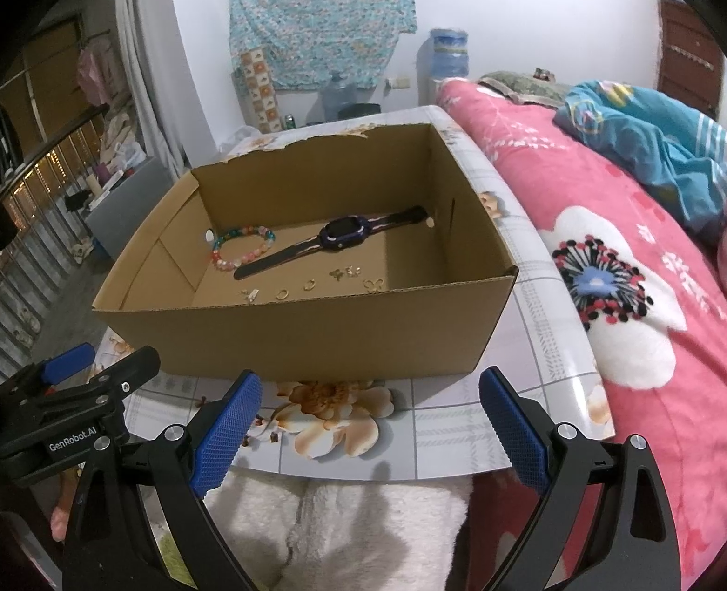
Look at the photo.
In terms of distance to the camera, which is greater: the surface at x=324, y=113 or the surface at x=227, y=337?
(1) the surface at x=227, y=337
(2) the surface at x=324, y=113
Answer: 2
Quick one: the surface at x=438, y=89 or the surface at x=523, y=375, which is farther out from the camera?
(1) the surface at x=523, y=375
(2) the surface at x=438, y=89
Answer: 2
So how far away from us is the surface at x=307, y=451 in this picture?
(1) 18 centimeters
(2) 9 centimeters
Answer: 1
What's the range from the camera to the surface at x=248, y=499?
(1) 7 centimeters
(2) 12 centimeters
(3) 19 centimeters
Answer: 3
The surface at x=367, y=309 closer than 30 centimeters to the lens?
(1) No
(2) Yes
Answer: 2
